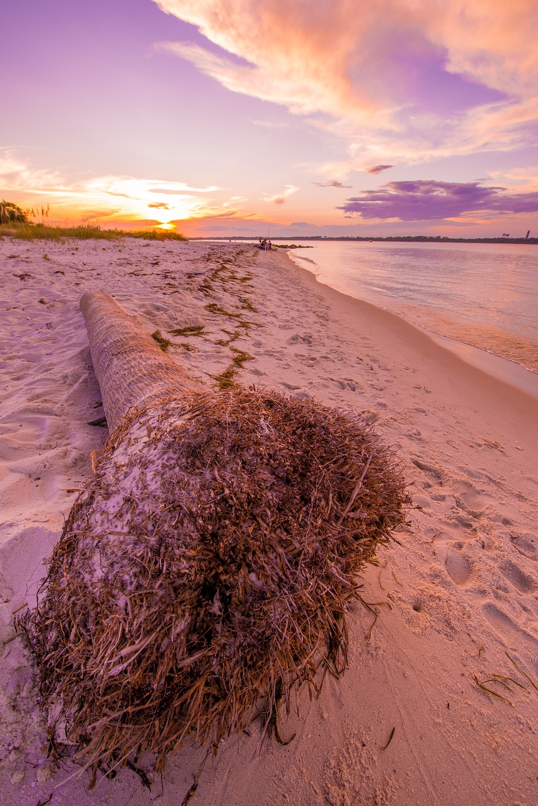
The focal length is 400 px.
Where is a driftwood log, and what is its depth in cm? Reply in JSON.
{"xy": [201, 556], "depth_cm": 71.2}
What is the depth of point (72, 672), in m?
0.669
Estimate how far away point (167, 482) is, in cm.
76.2
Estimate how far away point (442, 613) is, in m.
1.035
